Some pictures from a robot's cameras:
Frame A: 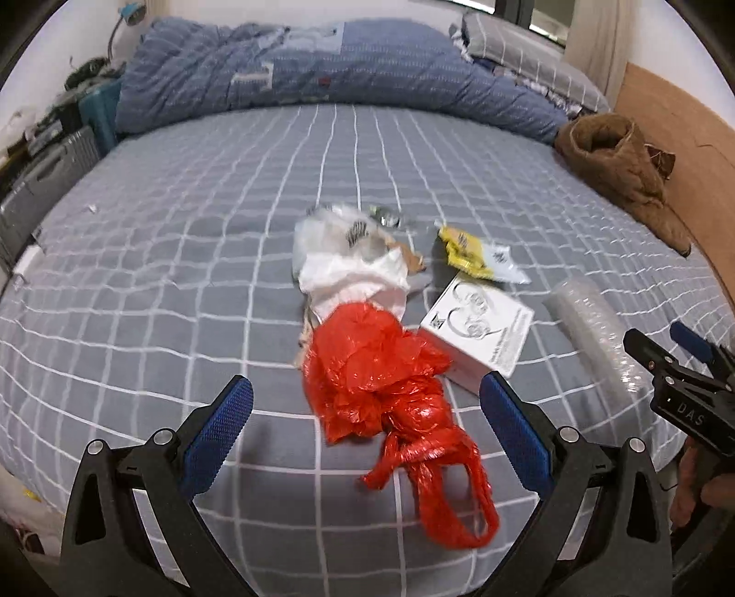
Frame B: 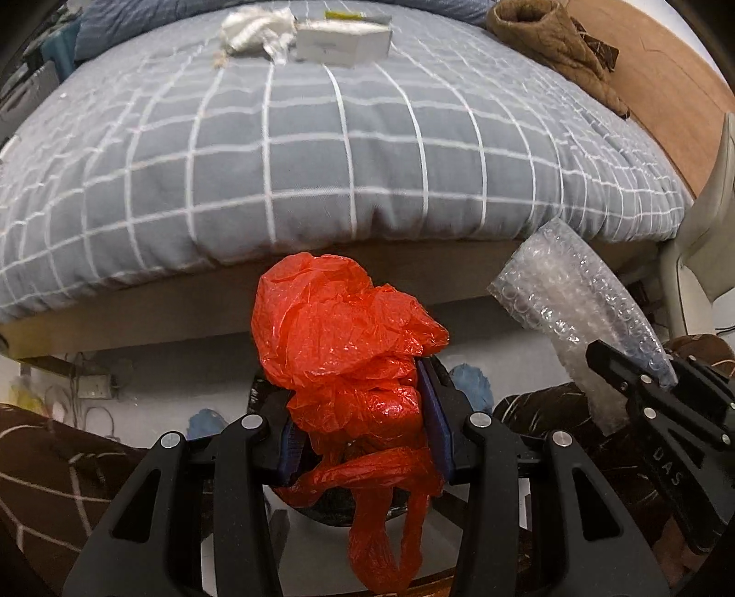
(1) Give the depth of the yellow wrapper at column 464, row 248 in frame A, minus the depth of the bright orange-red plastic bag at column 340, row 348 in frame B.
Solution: 0.161 m
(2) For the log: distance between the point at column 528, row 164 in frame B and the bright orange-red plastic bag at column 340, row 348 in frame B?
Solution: 0.206 m
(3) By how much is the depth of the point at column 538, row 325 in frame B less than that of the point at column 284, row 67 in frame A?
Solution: 0.389 m
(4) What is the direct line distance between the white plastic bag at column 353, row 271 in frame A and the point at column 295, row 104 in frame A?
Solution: 0.757 m
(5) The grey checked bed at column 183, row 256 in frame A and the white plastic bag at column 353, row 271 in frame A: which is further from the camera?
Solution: the grey checked bed
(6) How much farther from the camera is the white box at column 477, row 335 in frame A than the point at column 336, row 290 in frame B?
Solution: 0.084 m
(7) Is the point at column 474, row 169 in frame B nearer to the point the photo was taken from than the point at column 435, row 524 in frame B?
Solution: yes
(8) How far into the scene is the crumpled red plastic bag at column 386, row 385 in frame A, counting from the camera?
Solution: 0.131 m
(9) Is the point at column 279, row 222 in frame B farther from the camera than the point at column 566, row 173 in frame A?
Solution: no
